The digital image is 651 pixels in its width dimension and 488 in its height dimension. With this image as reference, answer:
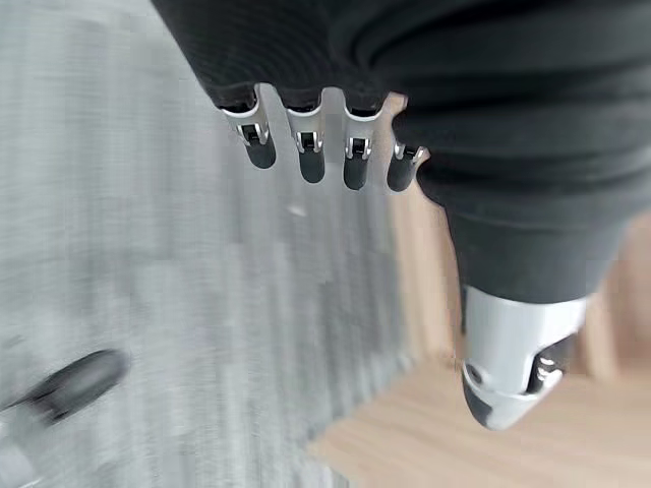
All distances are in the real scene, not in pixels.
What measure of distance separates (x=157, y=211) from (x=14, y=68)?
0.947 feet

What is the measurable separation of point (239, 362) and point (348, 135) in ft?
1.844

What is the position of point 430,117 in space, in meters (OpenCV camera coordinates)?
(0.017, -0.025, 0.055)

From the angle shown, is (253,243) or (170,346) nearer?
(170,346)

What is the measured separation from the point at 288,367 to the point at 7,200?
536mm

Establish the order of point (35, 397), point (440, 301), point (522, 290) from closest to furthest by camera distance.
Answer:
point (522, 290), point (35, 397), point (440, 301)

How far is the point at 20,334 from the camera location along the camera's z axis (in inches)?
17.56

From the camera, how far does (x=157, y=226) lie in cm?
56.8

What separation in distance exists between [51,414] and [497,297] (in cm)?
61.3

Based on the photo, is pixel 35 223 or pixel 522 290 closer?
pixel 522 290

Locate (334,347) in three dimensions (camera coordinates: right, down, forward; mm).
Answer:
(5, 204, 751)

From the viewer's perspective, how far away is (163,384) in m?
0.536

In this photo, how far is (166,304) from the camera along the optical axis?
1.832ft

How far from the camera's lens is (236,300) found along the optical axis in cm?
63.0

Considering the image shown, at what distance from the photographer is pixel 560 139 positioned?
0.149ft

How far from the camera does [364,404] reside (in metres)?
0.746

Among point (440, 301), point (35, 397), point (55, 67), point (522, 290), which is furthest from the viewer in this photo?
point (440, 301)

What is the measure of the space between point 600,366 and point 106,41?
1.052 meters

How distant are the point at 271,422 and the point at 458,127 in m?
0.687

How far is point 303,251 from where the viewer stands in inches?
29.18

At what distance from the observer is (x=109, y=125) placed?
54.8cm

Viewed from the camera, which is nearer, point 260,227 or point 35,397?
point 35,397

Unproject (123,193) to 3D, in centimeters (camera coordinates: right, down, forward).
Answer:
(-35.6, -11.5, 54.6)
